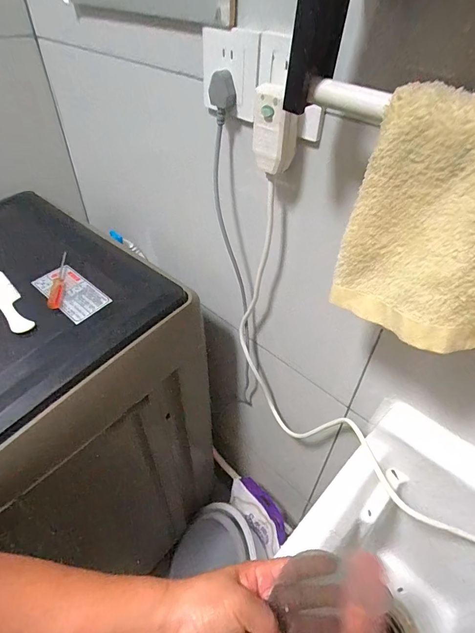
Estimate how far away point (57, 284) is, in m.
0.565
